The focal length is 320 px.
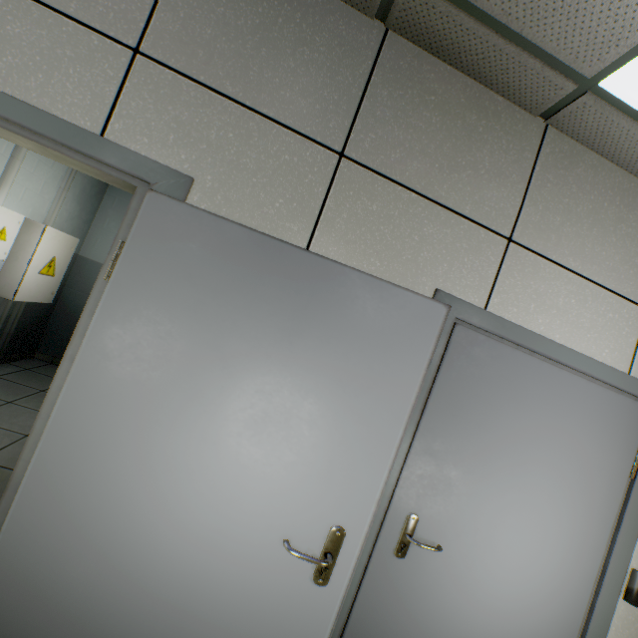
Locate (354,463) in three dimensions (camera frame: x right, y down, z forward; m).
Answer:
(0.14, 0.57, 1.26)

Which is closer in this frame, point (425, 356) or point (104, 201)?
point (425, 356)

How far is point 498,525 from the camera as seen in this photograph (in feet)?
5.60

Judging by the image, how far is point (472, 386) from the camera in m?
1.67

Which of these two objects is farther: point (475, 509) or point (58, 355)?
point (58, 355)

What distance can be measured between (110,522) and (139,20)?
6.82 feet

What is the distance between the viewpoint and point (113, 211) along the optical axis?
4.75 meters

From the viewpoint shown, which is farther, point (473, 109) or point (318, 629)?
point (473, 109)

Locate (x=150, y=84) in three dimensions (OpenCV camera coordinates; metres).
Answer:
(-0.74, -1.02, 1.39)

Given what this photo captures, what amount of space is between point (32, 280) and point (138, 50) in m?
3.44

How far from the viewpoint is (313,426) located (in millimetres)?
1260

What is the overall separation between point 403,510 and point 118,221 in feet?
17.2

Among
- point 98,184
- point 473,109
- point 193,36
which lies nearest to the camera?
point 193,36

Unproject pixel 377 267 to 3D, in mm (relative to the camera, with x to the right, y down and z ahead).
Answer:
(290, -256, 1588)

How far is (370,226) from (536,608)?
7.43 feet

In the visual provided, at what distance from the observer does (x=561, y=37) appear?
135 cm

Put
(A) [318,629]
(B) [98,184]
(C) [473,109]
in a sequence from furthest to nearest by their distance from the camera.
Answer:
(B) [98,184] > (C) [473,109] > (A) [318,629]

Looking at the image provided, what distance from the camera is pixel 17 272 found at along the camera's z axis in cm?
350

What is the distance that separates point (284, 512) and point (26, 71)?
6.76 ft

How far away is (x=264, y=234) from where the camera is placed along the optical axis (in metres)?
1.30

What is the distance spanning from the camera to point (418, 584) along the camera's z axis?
1624mm

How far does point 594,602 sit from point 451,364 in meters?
1.66

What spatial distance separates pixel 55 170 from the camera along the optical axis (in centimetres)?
366
